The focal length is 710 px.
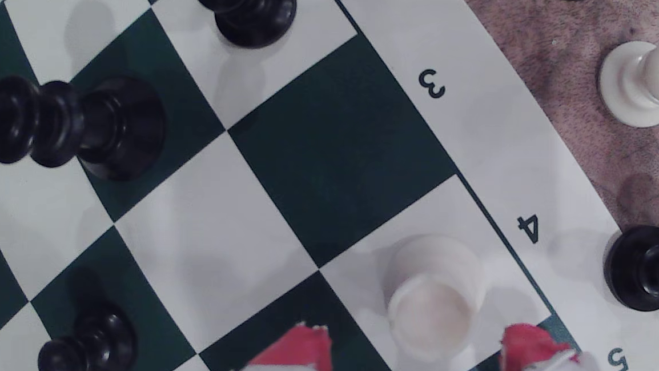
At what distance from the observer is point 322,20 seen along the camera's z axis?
15.5 centimetres

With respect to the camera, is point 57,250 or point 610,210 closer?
point 610,210

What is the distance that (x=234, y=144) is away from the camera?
159 millimetres

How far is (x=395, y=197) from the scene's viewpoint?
15.3 centimetres

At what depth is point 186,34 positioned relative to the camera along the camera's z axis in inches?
6.31

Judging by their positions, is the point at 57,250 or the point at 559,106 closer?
the point at 559,106

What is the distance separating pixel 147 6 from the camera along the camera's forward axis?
0.162 m

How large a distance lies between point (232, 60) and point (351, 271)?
55mm

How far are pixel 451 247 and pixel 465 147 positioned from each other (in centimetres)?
2.3

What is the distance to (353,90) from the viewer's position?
0.505 ft

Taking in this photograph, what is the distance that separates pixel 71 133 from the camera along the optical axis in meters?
0.129

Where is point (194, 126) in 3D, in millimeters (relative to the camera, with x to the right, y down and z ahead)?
(-32, -14, 161)

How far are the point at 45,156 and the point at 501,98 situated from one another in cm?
9.8

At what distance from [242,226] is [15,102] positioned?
0.066m

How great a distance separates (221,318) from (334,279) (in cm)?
2.9

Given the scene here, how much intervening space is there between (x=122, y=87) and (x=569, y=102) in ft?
0.334

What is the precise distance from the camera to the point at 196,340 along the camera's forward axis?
0.163 metres

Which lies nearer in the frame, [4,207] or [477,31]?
[477,31]

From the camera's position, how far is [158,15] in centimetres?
16.1

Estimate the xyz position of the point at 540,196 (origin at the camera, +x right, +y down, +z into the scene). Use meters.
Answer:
(0.045, 0.002, 0.148)

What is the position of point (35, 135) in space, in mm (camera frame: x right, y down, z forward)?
(-54, -9, 114)
